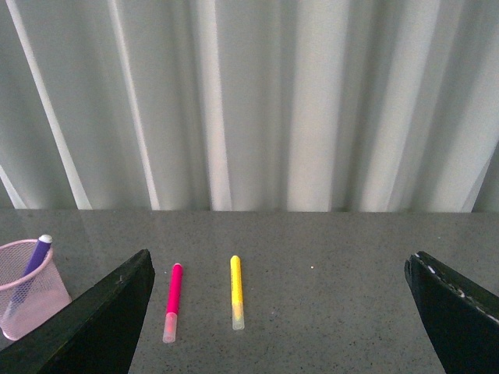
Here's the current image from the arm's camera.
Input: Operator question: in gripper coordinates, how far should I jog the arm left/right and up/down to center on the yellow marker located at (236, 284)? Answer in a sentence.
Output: To line the gripper up with the yellow marker located at (236, 284) in its own frame, it should move 0.028m to the left and 0.281m down.
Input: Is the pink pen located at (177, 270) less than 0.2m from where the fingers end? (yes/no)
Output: no
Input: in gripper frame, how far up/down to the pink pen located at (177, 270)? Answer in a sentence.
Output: The up/down move of the end effector in its own frame that lines it up with the pink pen located at (177, 270) is 0.281m down.
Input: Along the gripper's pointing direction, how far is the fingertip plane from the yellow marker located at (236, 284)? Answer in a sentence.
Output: Ignoring sideways offset, the yellow marker located at (236, 284) is ahead of the fingertips along the gripper's pointing direction by 0.254m.
